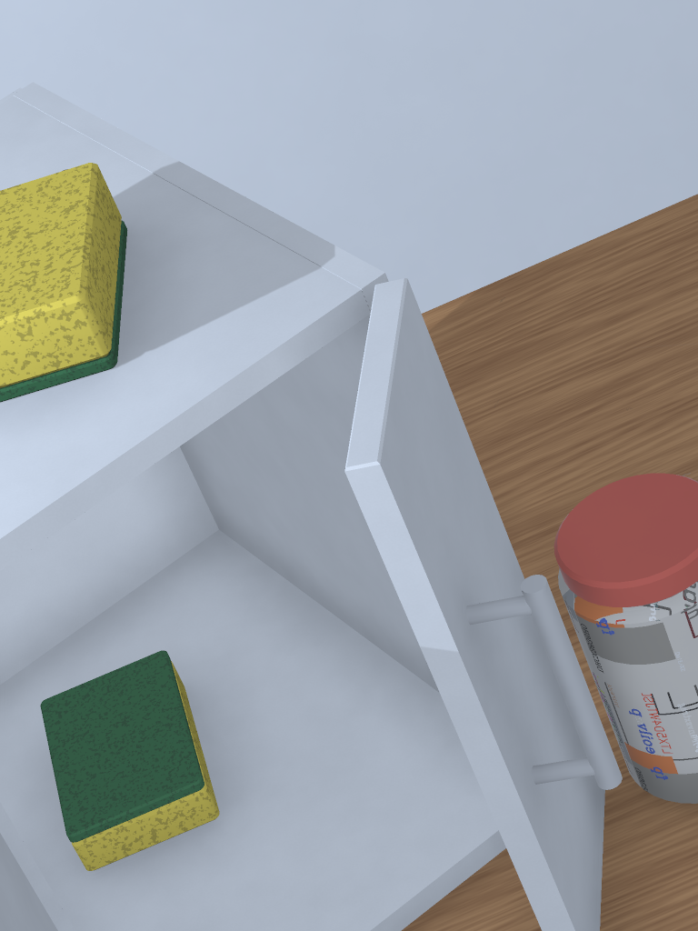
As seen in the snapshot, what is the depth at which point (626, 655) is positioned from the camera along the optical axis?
116.2 cm

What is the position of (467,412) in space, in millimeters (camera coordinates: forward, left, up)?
(1519, -68, 31)

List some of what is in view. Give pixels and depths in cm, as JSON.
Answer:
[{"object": "sponge", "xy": [127, 761], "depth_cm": 131.6}]

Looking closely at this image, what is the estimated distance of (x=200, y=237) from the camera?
1.151 meters

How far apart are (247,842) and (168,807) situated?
4.3 centimetres

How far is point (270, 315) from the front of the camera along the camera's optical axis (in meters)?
1.084

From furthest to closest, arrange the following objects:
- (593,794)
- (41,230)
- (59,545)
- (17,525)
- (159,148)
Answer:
(159,148) → (59,545) → (593,794) → (41,230) → (17,525)

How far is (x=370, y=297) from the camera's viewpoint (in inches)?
42.51

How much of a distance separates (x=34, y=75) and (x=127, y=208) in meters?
0.479

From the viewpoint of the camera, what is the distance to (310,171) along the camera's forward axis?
1725 millimetres

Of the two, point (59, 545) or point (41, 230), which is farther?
point (59, 545)

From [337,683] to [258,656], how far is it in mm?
57

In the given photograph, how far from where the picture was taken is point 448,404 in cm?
109.8

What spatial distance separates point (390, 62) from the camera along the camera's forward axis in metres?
1.697

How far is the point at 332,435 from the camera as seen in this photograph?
122.0 cm

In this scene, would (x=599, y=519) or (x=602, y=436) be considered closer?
(x=599, y=519)

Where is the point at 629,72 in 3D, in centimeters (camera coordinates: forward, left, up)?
(174.2, -18.5, 25.9)

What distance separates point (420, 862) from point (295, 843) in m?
0.070
